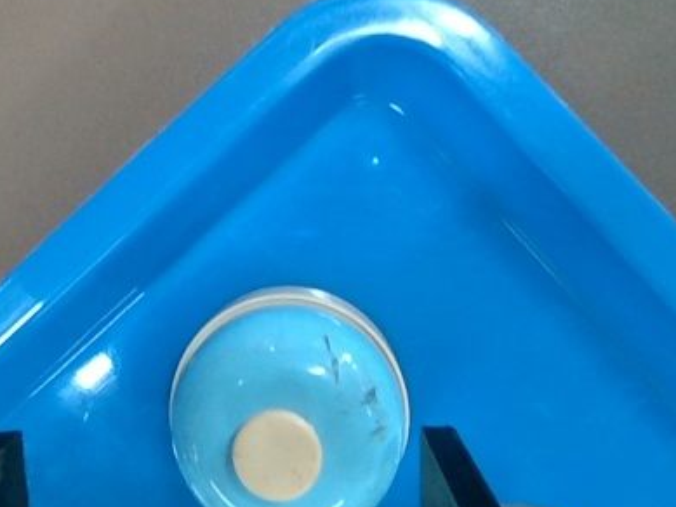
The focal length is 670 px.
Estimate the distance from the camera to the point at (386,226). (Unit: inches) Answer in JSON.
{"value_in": 7.7}
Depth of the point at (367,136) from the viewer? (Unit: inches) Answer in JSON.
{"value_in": 7.6}
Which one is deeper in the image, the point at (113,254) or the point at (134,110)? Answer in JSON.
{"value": "point at (134,110)"}
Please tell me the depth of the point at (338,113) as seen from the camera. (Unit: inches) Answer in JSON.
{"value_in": 7.4}
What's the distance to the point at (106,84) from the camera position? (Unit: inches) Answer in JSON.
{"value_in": 7.6}
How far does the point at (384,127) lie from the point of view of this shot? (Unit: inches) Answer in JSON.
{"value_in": 7.6}
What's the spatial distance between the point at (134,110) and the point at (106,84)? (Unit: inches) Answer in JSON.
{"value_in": 0.5}
